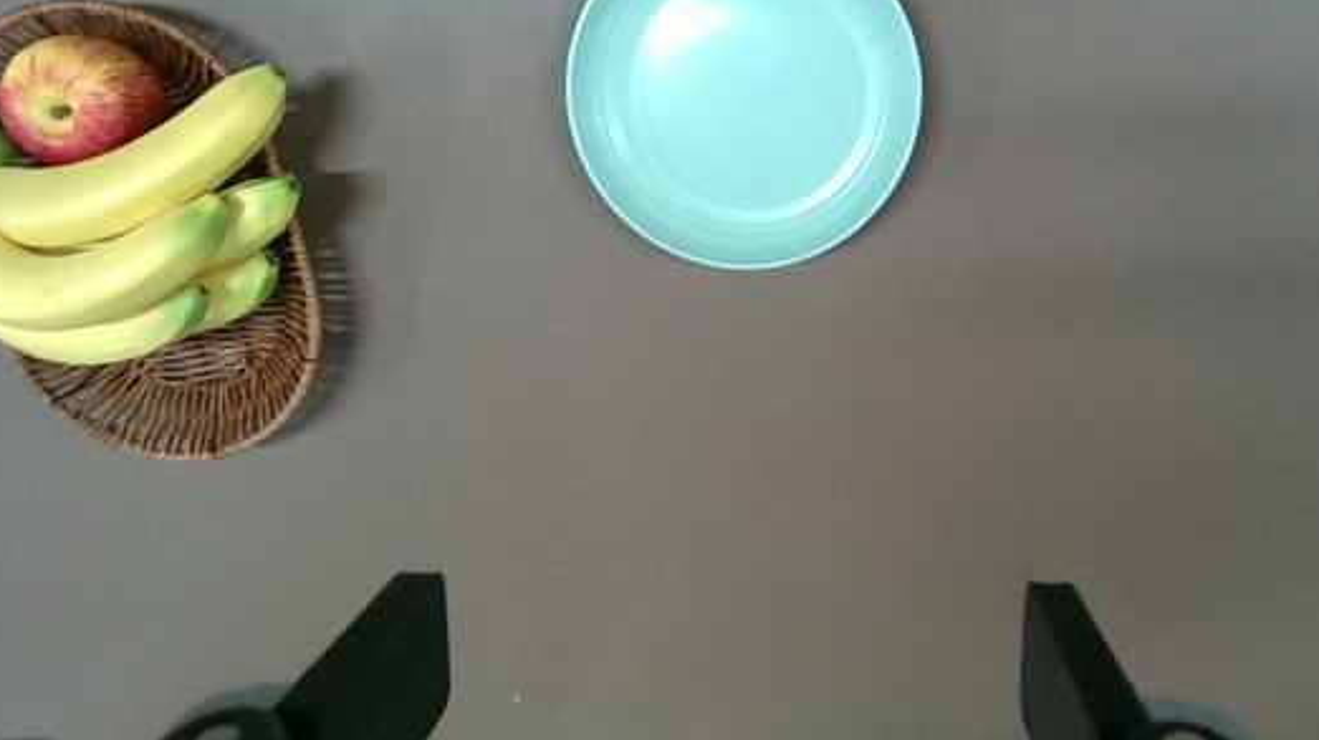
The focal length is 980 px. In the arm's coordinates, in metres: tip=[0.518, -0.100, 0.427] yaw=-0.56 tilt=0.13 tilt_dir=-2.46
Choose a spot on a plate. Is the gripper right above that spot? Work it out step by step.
Plate: at (744, 66)
Where the gripper would land: (810, 226)
Offset right in the image ≈ -0.036 m
Offset up in the image ≈ 0.091 m
Image right, in the arm's axes = (cos(yaw), sin(yaw)) = (cos(-0.56), sin(-0.56)) = (0.847, -0.531)
Image up, in the arm's axes = (-sin(yaw), cos(yaw)) = (0.531, 0.847)
Move = offset right × image right + offset up × image up = -0.036 × (0.847, -0.531) + 0.091 × (0.531, 0.847) = (0.018, 0.096) m
Goal = tip + move = (0.518, -0.100) + (0.018, 0.096) = (0.536, -0.004) m
Length of the move = √(0.018² + 0.096²) = 0.098 m
Lined up (within 0.02 m)? 0.098 ≥ 0.02, so no
